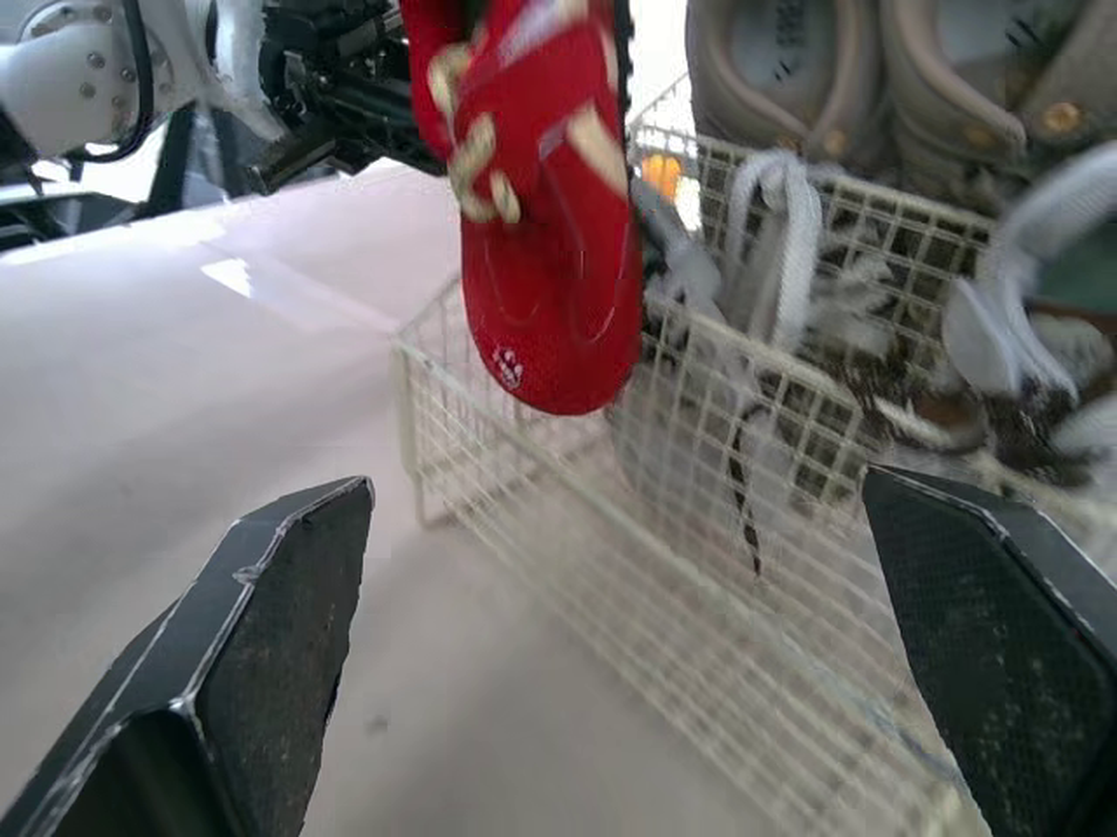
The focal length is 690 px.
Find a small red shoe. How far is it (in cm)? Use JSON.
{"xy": [536, 164], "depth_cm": 17.0}
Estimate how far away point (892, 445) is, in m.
0.201
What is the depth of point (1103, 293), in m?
0.168
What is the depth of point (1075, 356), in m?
0.170
